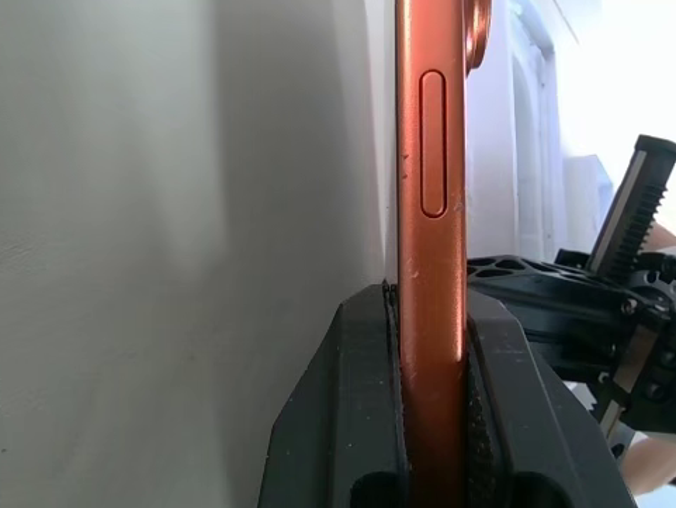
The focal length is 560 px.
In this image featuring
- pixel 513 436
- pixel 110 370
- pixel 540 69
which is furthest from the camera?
pixel 540 69

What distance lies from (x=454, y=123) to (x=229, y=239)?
0.051m

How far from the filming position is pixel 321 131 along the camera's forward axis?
13.8 centimetres

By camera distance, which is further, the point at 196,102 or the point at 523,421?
the point at 196,102

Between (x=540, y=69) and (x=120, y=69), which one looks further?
(x=540, y=69)

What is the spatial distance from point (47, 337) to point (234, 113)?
0.181ft

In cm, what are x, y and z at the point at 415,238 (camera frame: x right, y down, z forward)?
(1.0, -0.2, 7.0)

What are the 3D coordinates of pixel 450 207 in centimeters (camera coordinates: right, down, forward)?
(1.4, -0.6, 7.1)

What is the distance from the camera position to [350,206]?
0.146 m

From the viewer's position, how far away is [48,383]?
0.078 m

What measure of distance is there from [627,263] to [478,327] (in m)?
0.124

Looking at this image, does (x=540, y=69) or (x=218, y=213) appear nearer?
(x=218, y=213)

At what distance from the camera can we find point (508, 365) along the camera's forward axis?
0.069 metres

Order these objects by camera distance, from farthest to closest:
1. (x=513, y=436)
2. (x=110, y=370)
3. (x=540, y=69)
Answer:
(x=540, y=69), (x=110, y=370), (x=513, y=436)

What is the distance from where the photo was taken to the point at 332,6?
0.482 feet

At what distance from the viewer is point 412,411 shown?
0.230 ft

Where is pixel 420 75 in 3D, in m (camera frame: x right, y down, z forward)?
(0.011, -0.024, 0.072)

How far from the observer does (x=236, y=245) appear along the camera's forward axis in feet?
0.353

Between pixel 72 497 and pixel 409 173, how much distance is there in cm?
6.5

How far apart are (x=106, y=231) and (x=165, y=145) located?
1.9cm

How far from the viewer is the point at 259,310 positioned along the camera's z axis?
110mm

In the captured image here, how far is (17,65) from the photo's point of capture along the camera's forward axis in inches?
3.02

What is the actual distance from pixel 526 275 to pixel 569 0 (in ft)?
1.356
